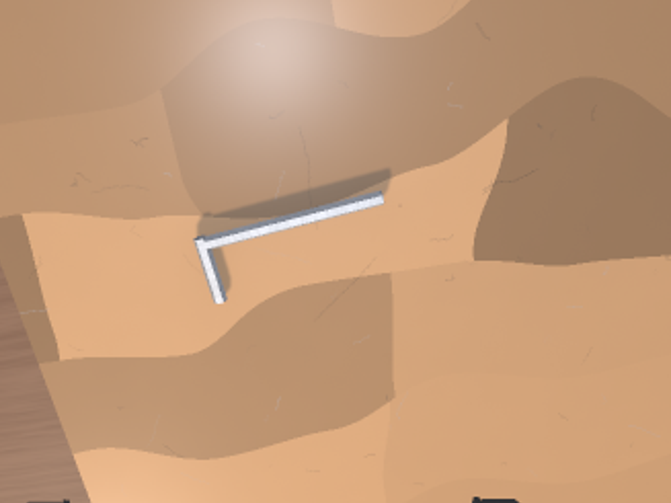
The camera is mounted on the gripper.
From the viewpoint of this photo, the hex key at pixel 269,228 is 24.6 centimetres away.
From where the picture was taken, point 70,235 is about 24.5 centimetres away.
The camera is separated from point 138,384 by 26.8 centimetres.
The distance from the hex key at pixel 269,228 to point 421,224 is 5.4 centimetres.
